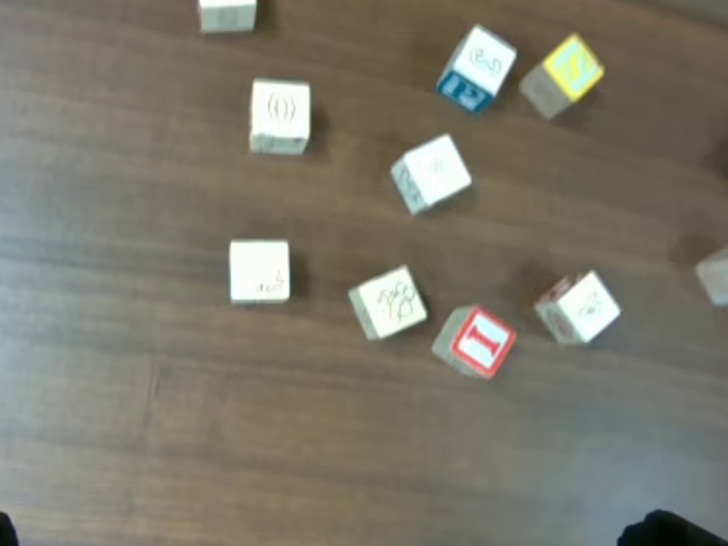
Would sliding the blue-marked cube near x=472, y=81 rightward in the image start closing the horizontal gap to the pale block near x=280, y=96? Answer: No
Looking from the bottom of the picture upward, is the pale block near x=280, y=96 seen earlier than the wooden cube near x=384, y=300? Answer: No
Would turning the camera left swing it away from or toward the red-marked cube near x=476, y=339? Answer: Away from
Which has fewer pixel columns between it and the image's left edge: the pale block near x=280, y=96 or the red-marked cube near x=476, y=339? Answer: The pale block
